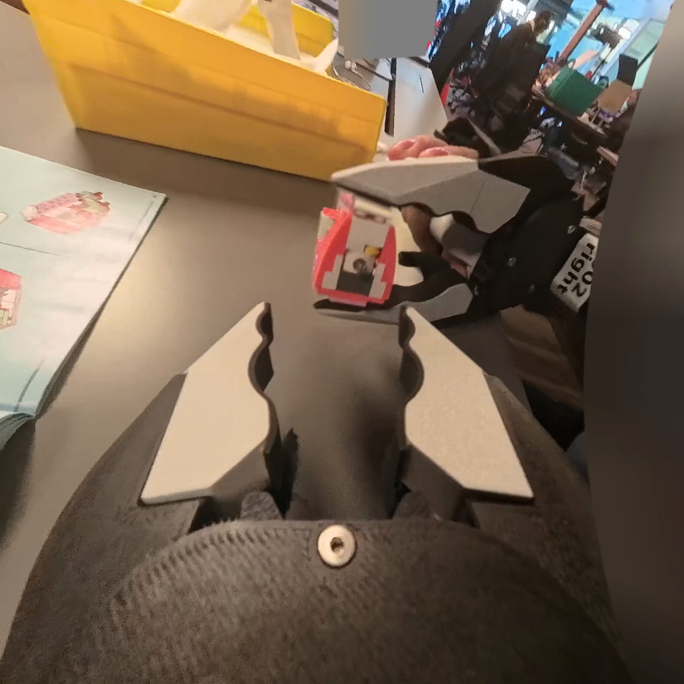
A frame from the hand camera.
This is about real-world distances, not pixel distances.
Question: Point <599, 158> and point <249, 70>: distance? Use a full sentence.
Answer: Point <249, 70> lies at a distance from point <599, 158> of about 461 centimeters.

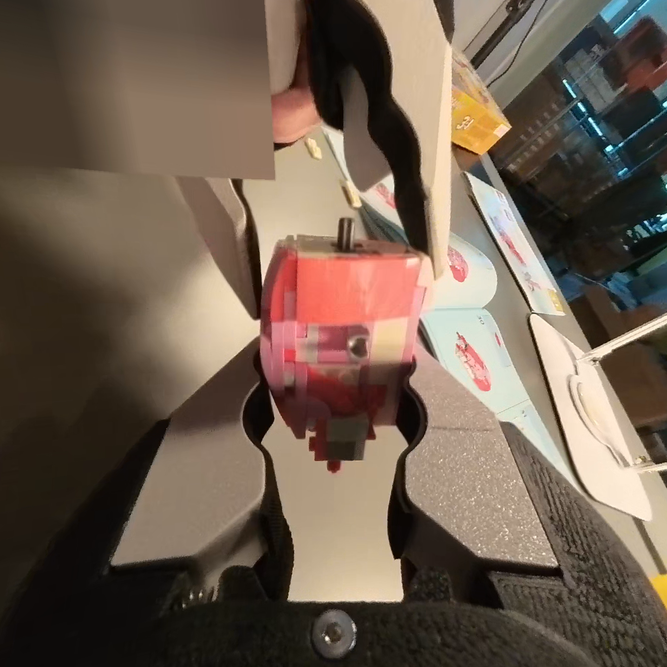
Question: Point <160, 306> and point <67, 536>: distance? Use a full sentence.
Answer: Point <67, 536> lies at a distance from point <160, 306> of about 12 centimeters.

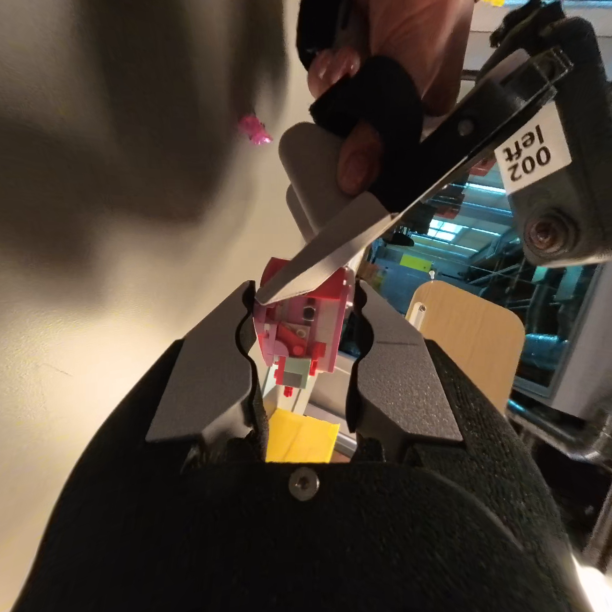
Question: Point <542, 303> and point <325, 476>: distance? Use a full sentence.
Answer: Point <325, 476> lies at a distance from point <542, 303> of about 505 centimeters.

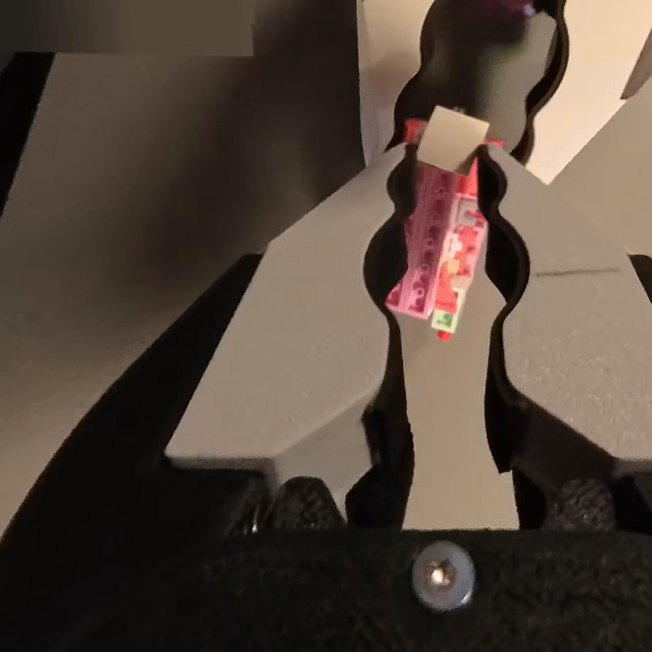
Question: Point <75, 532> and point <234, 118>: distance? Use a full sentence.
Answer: Point <234, 118> lies at a distance from point <75, 532> of about 18 centimeters.

